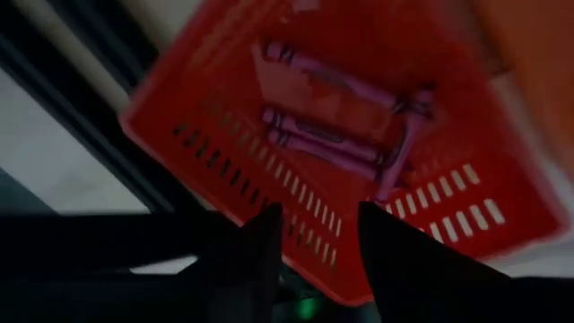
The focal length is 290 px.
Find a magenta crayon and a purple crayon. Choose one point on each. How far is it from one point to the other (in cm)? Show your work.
Magenta crayon: pixel (280, 52), depth ≈ 14.4 cm
Purple crayon: pixel (280, 120), depth ≈ 16.3 cm
Gap across the image ≈ 3.1 cm
Depth gap = 16.3 - 14.4 = 1.9 cm
Distance = sqrt(gap across the image^2 + depth gap^2) = sqrt(3.1^2 + 1.9^2) = 3.6 cm
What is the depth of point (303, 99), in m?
0.157
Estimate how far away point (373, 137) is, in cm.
16.3
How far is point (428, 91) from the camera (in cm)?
14.1
